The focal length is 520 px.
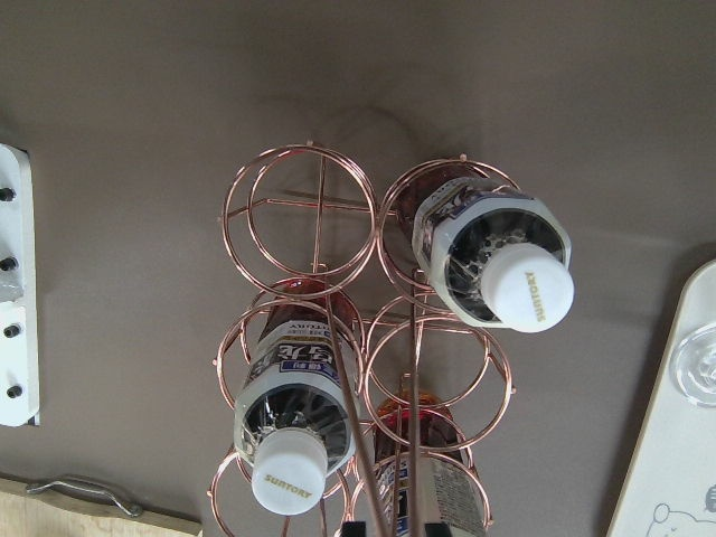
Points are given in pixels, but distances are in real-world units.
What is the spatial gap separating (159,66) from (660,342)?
0.441 m

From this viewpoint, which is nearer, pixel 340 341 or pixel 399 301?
pixel 340 341

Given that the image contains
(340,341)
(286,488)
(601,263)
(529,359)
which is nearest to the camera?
(286,488)

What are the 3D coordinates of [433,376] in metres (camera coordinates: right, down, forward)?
(0.063, 0.088, 0.435)

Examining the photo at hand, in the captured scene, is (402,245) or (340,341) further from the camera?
(402,245)

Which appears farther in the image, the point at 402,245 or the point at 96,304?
the point at 96,304

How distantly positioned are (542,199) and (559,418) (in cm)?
18.3

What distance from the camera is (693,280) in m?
0.380

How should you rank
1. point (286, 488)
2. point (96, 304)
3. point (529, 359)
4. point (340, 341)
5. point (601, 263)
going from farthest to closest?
point (96, 304) → point (529, 359) → point (601, 263) → point (340, 341) → point (286, 488)

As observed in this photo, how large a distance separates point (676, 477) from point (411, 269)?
28.1 cm

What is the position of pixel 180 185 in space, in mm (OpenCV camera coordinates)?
(-143, -70, 418)

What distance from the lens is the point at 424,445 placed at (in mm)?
360

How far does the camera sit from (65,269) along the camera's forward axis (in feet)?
1.476

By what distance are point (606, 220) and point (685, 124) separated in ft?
0.270

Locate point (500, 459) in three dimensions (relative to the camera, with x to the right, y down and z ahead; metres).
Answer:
(0.122, 0.161, 0.446)

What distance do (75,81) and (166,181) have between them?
0.103 meters

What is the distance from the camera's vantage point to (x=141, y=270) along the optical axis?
442 mm

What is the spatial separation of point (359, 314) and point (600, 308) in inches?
7.35

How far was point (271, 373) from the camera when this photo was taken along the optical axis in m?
0.258

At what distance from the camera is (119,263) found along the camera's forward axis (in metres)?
0.443

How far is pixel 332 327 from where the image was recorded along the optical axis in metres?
0.325

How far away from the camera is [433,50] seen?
371 mm

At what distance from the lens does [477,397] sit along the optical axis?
435 millimetres
